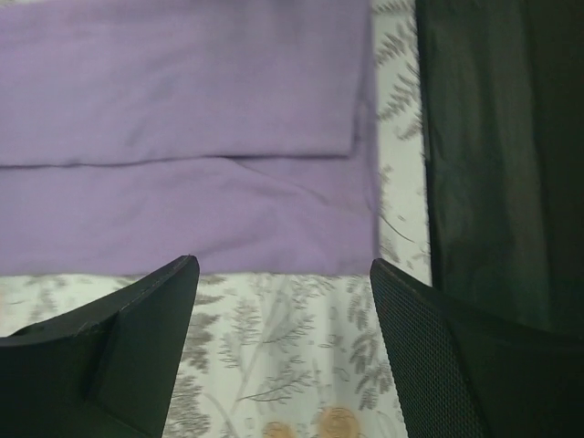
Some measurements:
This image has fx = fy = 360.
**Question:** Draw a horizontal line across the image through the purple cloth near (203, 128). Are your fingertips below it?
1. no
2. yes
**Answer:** 2

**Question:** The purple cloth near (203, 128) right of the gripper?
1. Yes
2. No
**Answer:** 2

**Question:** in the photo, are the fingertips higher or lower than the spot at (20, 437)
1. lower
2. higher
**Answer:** 2

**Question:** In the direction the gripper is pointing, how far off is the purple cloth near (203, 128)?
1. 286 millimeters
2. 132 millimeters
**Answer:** 2

